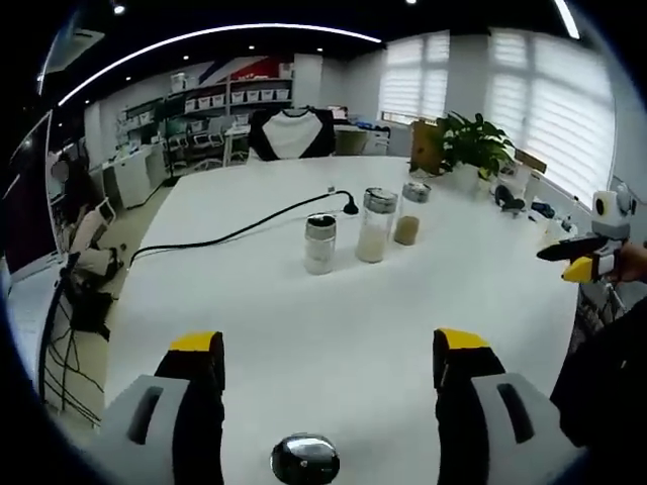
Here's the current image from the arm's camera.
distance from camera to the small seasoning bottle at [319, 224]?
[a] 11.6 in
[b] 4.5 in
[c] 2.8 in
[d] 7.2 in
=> a
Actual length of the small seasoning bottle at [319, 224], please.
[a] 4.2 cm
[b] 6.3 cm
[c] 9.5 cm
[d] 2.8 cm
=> c
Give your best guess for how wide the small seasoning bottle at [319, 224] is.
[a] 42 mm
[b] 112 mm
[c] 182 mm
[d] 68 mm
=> a
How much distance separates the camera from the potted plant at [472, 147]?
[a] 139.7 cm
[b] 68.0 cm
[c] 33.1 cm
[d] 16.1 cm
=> b
